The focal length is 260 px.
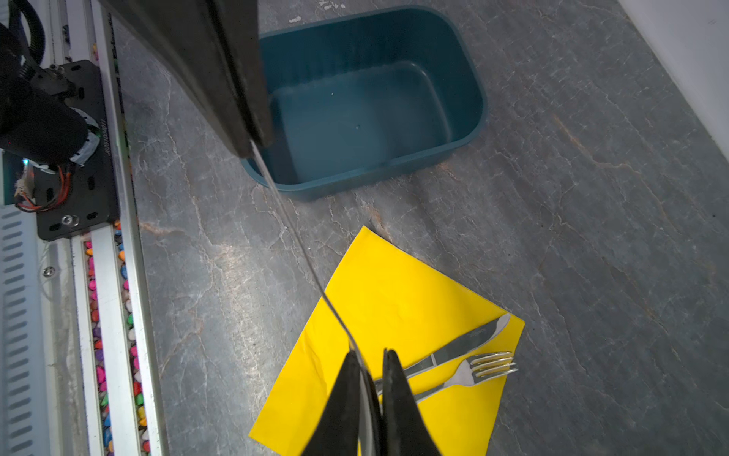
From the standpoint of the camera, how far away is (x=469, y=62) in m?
0.264

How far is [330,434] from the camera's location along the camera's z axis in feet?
0.201

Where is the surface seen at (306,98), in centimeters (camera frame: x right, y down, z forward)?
(-7.6, -14.0, 31.9)

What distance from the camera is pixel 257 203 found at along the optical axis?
0.286 m

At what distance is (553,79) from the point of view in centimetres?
35.0

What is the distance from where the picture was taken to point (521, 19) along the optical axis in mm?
373

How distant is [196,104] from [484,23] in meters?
0.425

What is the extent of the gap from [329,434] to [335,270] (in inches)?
8.15

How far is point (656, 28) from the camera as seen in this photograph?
37.0 centimetres

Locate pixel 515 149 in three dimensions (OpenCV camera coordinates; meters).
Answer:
(0.183, -0.081, 0.320)

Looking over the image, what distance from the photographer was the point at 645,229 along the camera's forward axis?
0.996 feet

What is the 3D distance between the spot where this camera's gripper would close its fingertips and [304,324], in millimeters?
183

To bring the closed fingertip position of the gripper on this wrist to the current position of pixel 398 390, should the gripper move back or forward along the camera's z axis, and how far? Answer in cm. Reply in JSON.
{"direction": "back", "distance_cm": 2.6}

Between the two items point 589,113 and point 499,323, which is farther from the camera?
point 589,113

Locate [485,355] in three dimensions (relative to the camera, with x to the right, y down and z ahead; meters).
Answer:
(0.118, 0.128, 0.258)

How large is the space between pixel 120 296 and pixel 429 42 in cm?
41.9

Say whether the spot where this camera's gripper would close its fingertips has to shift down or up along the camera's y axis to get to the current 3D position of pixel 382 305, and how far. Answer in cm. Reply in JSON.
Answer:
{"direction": "down", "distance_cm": 3.3}

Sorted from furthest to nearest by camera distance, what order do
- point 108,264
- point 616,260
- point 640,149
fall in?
point 640,149
point 616,260
point 108,264

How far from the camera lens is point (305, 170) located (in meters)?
0.296

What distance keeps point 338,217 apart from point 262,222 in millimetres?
83

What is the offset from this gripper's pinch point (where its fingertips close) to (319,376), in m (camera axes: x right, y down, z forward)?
(-0.046, 0.090, 0.150)

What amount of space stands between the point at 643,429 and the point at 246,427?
38.4cm

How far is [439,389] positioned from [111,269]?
13.76 inches

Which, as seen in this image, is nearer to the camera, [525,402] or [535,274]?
[525,402]

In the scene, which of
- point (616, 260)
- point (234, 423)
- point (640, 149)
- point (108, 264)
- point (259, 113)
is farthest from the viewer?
point (640, 149)

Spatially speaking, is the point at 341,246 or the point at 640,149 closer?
the point at 341,246

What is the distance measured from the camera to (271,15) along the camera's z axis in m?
0.349
